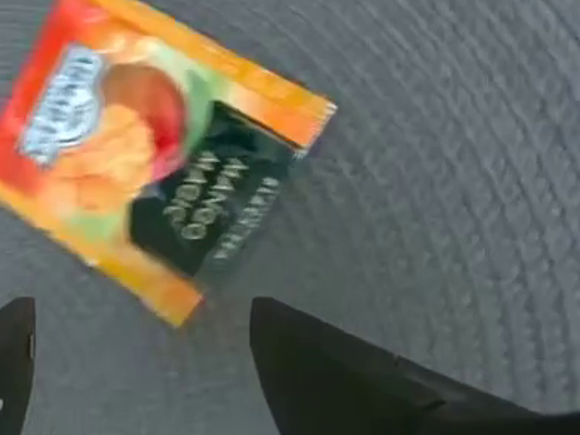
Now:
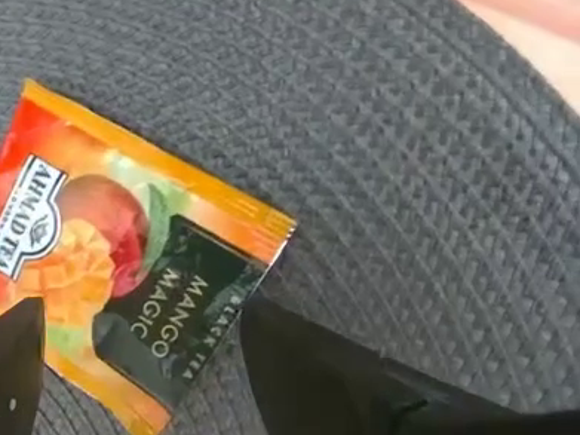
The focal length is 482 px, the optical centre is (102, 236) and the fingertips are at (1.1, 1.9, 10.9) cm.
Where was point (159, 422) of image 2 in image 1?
[190, 304]
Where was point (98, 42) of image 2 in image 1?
out of view
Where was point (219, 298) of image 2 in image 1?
[255, 181]
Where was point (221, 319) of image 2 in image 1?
[256, 200]
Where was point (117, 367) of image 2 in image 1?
[151, 251]
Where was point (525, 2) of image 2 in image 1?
out of view
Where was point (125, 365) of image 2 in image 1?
[159, 250]
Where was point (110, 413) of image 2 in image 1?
[142, 300]
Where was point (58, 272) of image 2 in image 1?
[95, 158]
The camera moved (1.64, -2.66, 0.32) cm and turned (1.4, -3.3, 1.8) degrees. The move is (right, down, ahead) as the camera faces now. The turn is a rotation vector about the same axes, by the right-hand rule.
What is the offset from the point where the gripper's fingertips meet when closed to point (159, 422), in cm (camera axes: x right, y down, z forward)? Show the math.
Same point in image 1: (190, 304)
Lens distortion: small
With the camera's turn undone = (190, 304) rotated by (-1.4, 3.3, -1.8) degrees = (222, 314)
Shift in y = 314 - 422 = -108 px
Pixels from centre = 314 - 236 = 78 px
Depth = (focal length · move down - pixels from centre · move ahead) / shift = (482 · (-2.66) - 78 · 0.32) / (-108) = (-1282.12 - 24.96) / (-108) = -1307.08 / (-108) = 12.1 cm
Right of the camera = (x - centre x) · depth / focal length = (159 - 102) · 12.1 / 482 = 1.4 cm
Down from the camera = (y - centre y) · depth / focal length = (422 - 236) · 12.1 / 482 = 4.7 cm
From the fingertips = (right, down, depth) - fingertips = (1.4, 4.7, 12.1) - (1.1, 1.9, 10.9) = (0.3, 2.8, 1.2) cm
Between the fingers? no
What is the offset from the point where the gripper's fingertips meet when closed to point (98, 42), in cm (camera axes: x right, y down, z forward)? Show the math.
Same point in image 1: out of view, so can't triangulate
Depth by eye ≈ 12.3 cm
Right of the camera = (x - centre x) · depth / focal length = (98 - 102) · 12.3 / 482 = -0.1 cm
Down from the camera = (y - centre y) · depth / focal length = (42 - 236) · 12.3 / 482 = -5.0 cm
From the fingertips = (right, down, depth) - fingertips = (-0.1, -5.0, 12.3) - (1.1, 1.9, 10.9) = (-1.2, -6.9, 1.4) cm
Between the fingers? no
